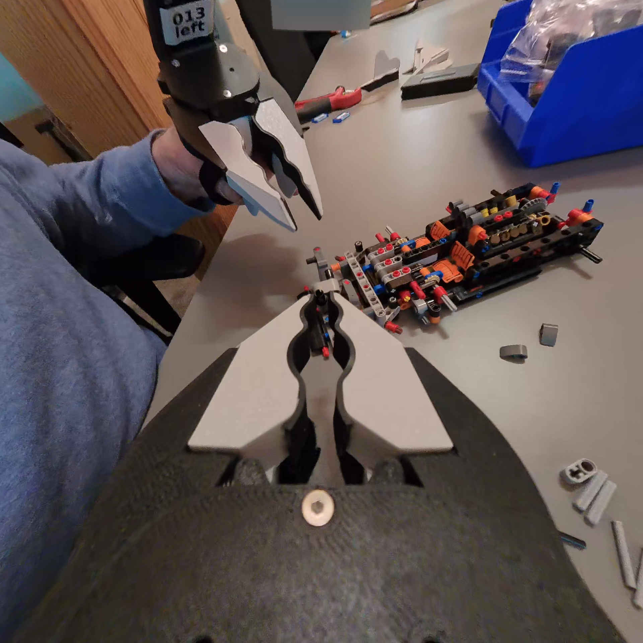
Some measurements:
- For this photo, is the point at [603, 249] or the point at [333, 564] closer to the camera?
- the point at [333, 564]
- What's the depth of the point at [286, 411] in this frame?
- 7.2 centimeters
- Quick one: depth of the point at [409, 37]?
- 82.0 centimeters
- i need the depth for the point at [455, 184]
- 32.0 centimeters
